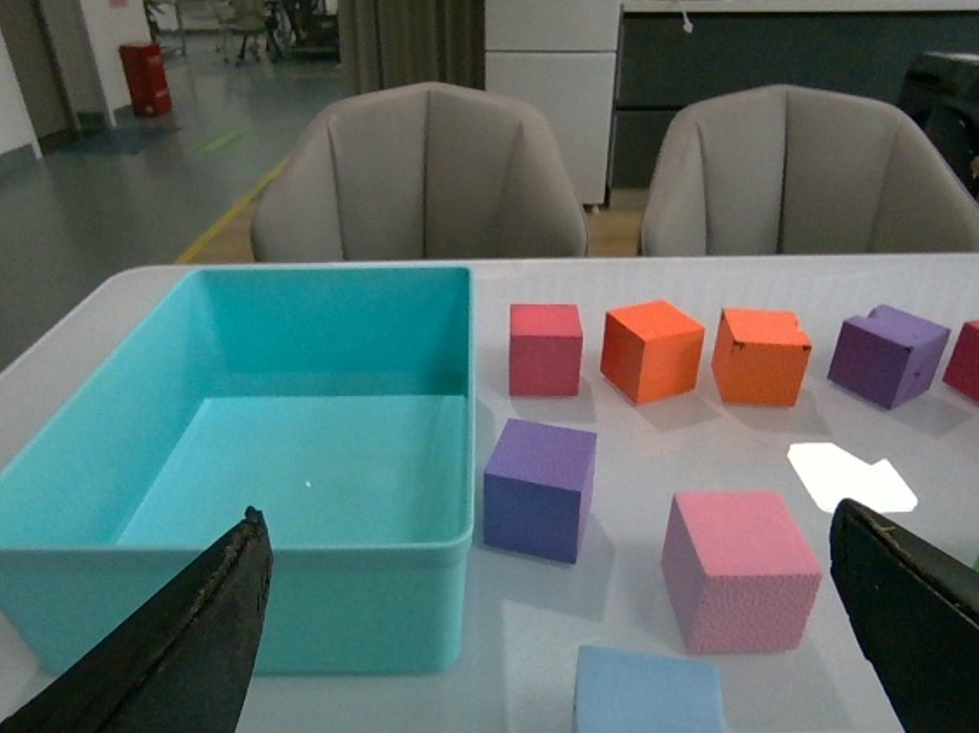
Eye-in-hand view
The distance from the gripper fingertips to the pale blue block @ (647,707) is what, in centimeters?
Answer: 22
